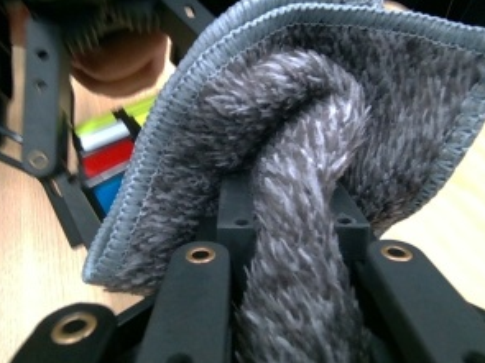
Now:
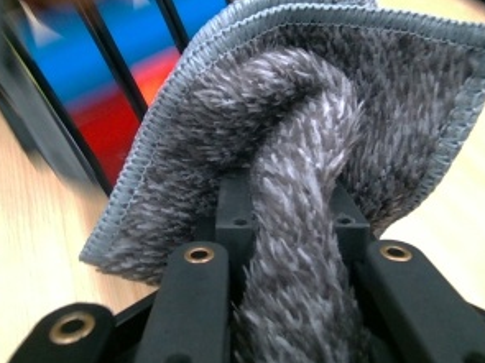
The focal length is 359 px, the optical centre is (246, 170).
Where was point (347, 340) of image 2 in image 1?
on the gripper
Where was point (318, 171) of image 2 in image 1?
moved
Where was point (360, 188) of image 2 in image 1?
moved
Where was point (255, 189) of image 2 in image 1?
on the gripper
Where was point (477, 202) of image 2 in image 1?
[482, 261]
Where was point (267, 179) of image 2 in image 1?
moved
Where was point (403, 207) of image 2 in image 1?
on the gripper
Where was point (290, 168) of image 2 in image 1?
moved
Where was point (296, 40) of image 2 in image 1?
moved
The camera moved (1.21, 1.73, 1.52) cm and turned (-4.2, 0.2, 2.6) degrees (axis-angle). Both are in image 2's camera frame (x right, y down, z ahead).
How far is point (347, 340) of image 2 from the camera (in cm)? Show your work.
Same point in image 1: it moves with the camera, so can't triangulate
Depth by eye ≈ 6.4 cm
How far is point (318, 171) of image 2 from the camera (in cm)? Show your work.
Same point in image 1: it moved, so can't triangulate
Depth by eye ≈ 7.9 cm
